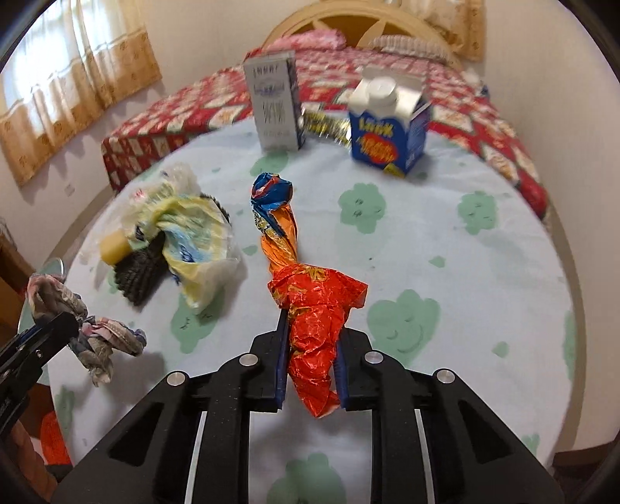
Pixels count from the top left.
Input: Locate a white cap and estimate the distance from the camera (cm).
Output: (382, 90), 17.7 centimeters
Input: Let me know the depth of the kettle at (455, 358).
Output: I can't answer that: there isn't a kettle in the photo.
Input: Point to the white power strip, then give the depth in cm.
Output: This image doesn't seem to have a white power strip in it.
Input: Does the camera see pixel (220, 394) at a greater distance than pixel (124, 174)?
Output: No
Input: Which of these two is further from the camera: pixel (241, 347), pixel (411, 386)?
Output: Pixel (241, 347)
Input: Is there a yellow-and-blue plastic bag in view?
Output: Yes
Input: Please report how much more distance separates the camera from pixel (399, 98) than from the tablecloth at (484, 279).
Output: Roughly 3.2 centimeters
